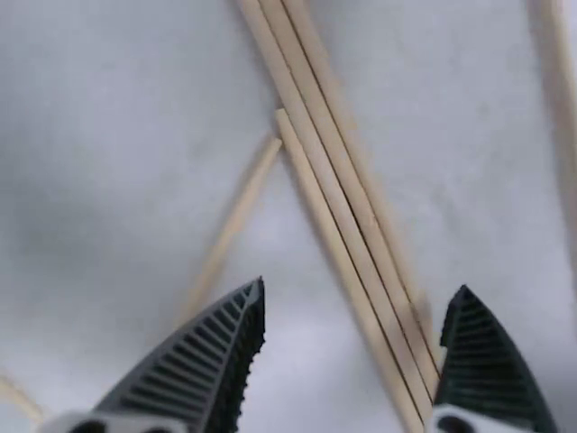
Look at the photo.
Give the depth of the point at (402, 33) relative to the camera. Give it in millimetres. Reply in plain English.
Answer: Seen from the camera, the point at (402, 33) lies at a depth of 155 mm.
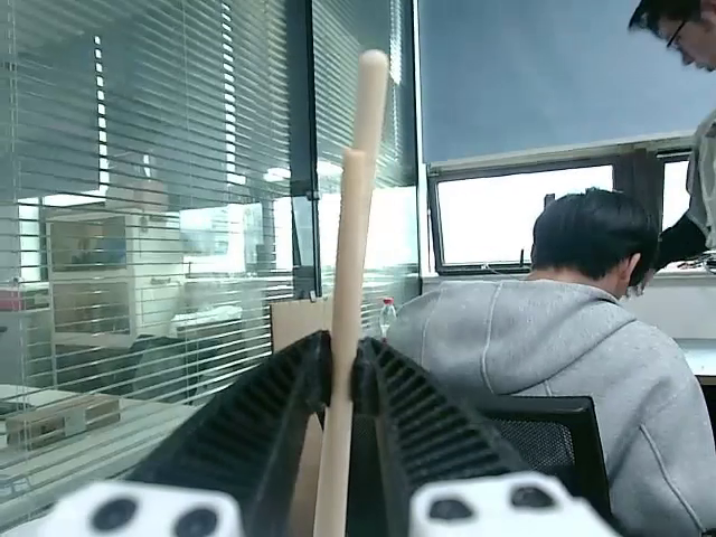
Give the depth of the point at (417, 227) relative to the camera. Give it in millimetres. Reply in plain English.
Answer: Seen from the camera, the point at (417, 227) lies at a depth of 2491 mm.
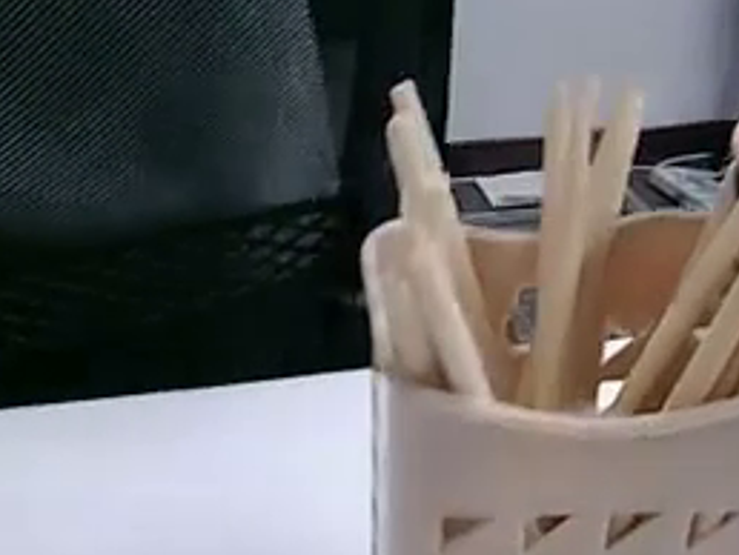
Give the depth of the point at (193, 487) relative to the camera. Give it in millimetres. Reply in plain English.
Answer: Seen from the camera, the point at (193, 487) lies at a depth of 487 mm.
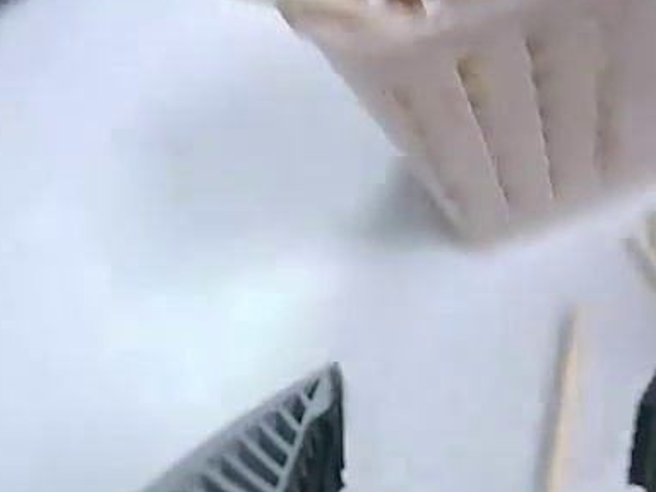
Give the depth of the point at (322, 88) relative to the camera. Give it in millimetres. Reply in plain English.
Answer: Seen from the camera, the point at (322, 88) lies at a depth of 366 mm.
